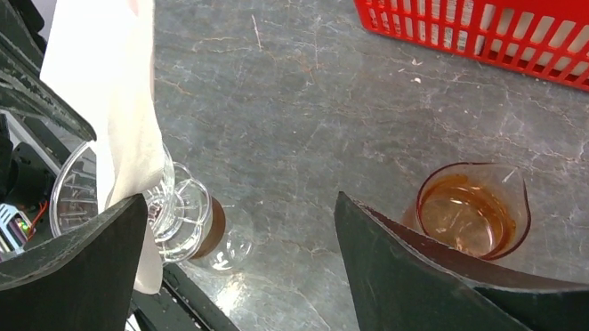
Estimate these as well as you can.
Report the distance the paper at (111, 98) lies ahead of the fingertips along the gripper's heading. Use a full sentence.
Projected onto the approach axis, the distance from the fingertips to the paper comes to 2.2 centimetres.
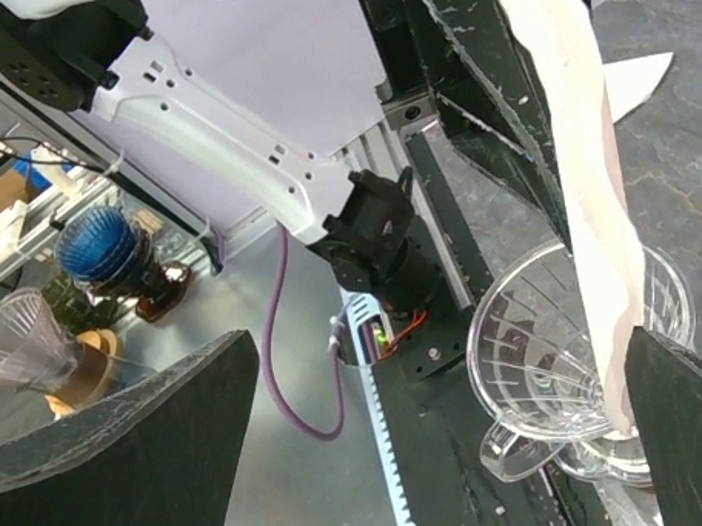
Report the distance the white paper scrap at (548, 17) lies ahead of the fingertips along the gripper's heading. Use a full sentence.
Projected onto the approach axis, the distance from the fingertips to the white paper scrap at (548, 17) comes to 4.0 centimetres.
